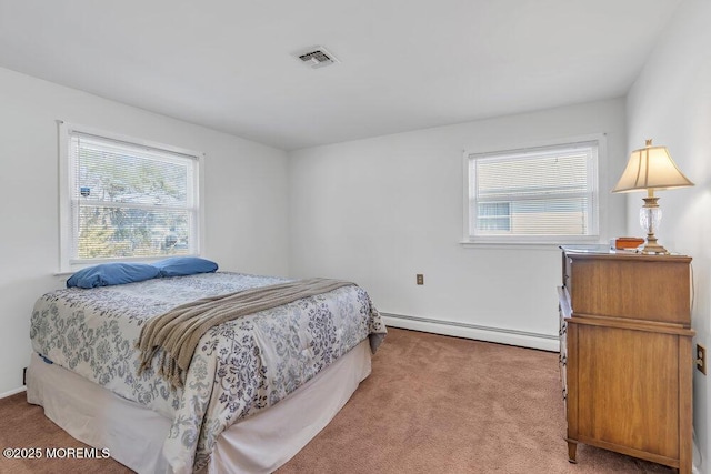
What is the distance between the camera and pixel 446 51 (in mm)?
2137

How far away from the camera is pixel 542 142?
318 cm

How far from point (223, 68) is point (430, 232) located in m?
2.55

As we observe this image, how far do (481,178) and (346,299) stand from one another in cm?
212

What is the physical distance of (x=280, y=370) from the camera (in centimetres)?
167

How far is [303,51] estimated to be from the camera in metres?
2.12

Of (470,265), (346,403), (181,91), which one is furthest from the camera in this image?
(470,265)

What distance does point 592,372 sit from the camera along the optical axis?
1.56 meters

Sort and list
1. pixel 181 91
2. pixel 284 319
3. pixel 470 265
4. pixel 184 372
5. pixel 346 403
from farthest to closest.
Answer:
pixel 470 265, pixel 181 91, pixel 346 403, pixel 284 319, pixel 184 372

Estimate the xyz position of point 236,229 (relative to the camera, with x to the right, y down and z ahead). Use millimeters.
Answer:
(-1448, -94, 4016)

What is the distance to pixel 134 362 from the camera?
1.58 m

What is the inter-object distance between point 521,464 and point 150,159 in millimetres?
3736

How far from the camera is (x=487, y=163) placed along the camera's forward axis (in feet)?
11.5

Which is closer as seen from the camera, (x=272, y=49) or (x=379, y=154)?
(x=272, y=49)

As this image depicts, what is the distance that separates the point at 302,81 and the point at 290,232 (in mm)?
2565

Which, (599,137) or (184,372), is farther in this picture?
(599,137)

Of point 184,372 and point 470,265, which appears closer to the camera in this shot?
point 184,372

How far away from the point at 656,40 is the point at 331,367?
2864 mm

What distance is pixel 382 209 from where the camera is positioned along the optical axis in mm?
4062

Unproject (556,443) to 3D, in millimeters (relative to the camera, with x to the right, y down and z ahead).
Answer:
(1083, 1116, 1788)

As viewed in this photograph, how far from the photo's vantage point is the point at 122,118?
9.68 feet

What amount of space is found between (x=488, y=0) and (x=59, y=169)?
10.4 ft

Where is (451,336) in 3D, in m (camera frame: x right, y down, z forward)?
(1.04, 1.08, 3.59)
